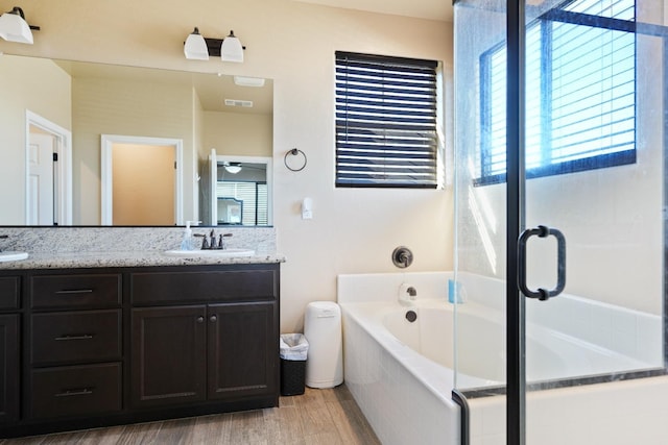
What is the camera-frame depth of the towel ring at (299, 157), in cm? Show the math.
Edge pixels: (295, 147), (295, 172)
Physical size across the view: about 17.4 cm
Size in pixels = 172 - 147 = 25 px
Focal length: about 370 px
Depth = focal length * physical size / size in pixels = 370 * 17.4 / 25 = 257.5 cm
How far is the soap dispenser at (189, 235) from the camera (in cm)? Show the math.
Edge pixels: (186, 220), (189, 250)
Physical size across the view: about 19.3 cm
Size in pixels = sqrt((189 - 186)^2 + (250 - 220)^2) = 30 px
Depth = focal length * physical size / size in pixels = 370 * 19.3 / 30 = 238.0 cm
